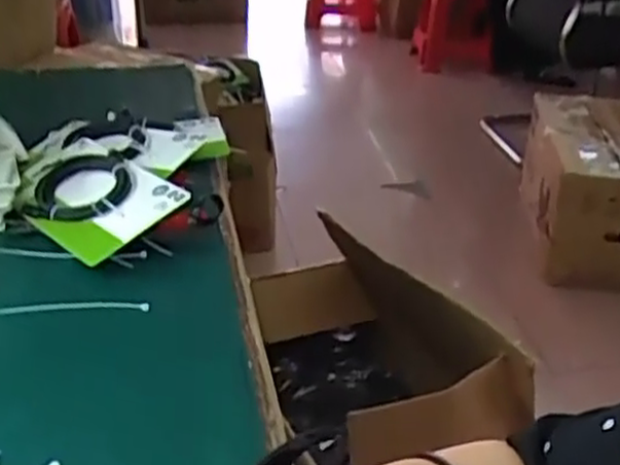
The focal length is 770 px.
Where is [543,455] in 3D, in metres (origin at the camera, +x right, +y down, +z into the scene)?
(0.106, 0.101, 0.345)

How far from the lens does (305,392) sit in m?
1.413

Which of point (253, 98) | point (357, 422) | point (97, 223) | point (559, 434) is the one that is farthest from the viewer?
point (253, 98)

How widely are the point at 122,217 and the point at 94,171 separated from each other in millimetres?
72

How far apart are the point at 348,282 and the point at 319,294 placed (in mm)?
63

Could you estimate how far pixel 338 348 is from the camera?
1.484 meters

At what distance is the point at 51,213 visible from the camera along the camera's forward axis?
63.8 centimetres

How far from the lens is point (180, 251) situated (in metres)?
0.627

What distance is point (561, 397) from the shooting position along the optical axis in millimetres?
1630

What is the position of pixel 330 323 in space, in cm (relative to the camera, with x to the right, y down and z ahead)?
(4.3, 18.8, 159.0)

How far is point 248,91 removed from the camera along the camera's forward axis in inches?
74.11

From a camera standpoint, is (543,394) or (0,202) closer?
(0,202)

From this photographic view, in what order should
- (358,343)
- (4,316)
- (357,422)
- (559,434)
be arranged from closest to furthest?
(559,434)
(4,316)
(357,422)
(358,343)

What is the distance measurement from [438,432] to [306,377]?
0.449m

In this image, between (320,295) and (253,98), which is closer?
(320,295)

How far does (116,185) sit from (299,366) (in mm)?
864

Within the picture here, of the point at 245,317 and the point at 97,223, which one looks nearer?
the point at 245,317

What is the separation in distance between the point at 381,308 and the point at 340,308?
0.243 m

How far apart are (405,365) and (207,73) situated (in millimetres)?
724

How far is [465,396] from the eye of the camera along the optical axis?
3.404 feet

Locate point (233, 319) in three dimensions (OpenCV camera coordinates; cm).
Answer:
(-5.7, 6.6, 58.3)

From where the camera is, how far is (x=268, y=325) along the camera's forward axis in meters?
1.548

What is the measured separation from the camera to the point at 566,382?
163.2 centimetres
